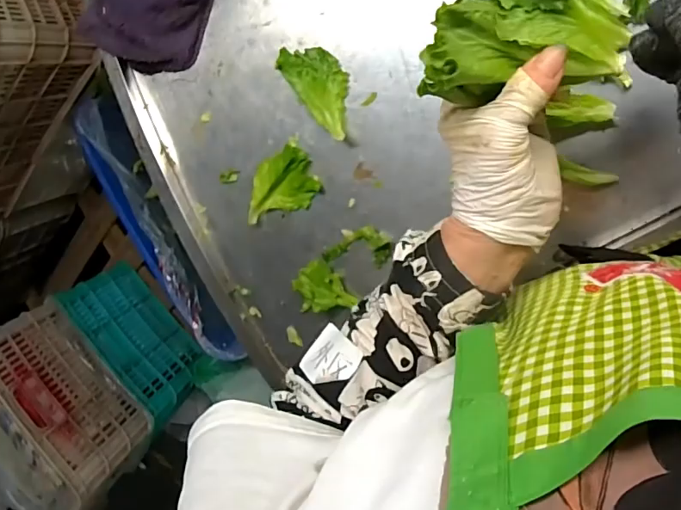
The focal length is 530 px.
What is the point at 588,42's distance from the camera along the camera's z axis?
0.814 ft

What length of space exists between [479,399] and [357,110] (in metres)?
0.319

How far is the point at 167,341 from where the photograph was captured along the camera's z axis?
145.3 centimetres

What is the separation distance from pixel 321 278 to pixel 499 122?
0.284 metres

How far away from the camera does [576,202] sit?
41.6 centimetres

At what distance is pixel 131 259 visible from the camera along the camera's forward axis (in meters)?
1.496

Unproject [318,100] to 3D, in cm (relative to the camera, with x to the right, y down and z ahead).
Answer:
(-2.4, -13.6, 45.9)

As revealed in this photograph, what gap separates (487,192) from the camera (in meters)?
0.272

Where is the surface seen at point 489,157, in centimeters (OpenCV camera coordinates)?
(7.7, -5.1, 26.5)

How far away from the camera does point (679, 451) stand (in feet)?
0.547

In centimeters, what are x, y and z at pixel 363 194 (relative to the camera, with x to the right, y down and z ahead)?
(2.1, -5.5, 47.9)

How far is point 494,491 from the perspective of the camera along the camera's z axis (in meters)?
0.176

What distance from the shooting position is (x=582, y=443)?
0.568 feet

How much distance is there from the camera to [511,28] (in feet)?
0.799
